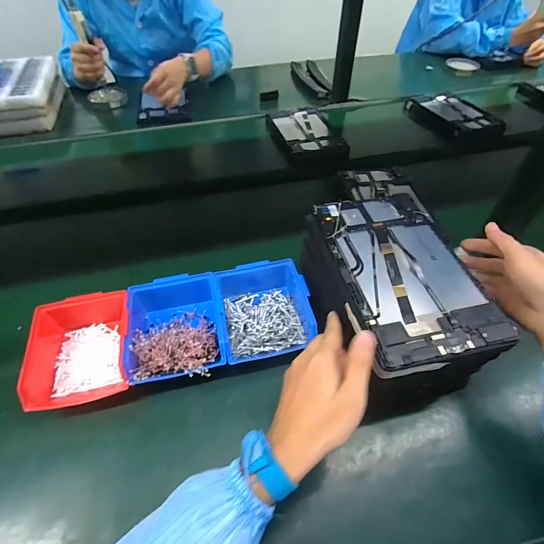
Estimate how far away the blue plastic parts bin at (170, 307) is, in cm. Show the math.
Edge pixels: (124, 337), (220, 322)
True size: about 13.4 cm
Apparent size = sqrt((220 - 124)^2 + (337 - 322)^2) = 97 px
Focal length: about 320 px
Depth = focal length * true size / apparent size = 320 * 13.4 / 97 = 44.2 cm
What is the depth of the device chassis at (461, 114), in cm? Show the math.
Edge pixels: (414, 97), (492, 137)
True size: about 25.8 cm
Apparent size = sqrt((492 - 414)^2 + (137 - 97)^2) = 88 px
Depth = focal length * true size / apparent size = 320 * 25.8 / 88 = 93.8 cm
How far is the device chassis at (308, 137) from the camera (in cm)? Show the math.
Edge pixels: (271, 137), (343, 137)
True size: about 19.4 cm
Apparent size = 343 - 271 = 72 px
Depth = focal length * true size / apparent size = 320 * 19.4 / 72 = 86.2 cm
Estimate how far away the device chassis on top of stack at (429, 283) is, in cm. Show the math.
Edge pixels: (349, 200), (438, 369)
True size: about 22.8 cm
Apparent size = sqrt((438 - 349)^2 + (369 - 200)^2) = 191 px
Depth = focal length * true size / apparent size = 320 * 22.8 / 191 = 38.2 cm
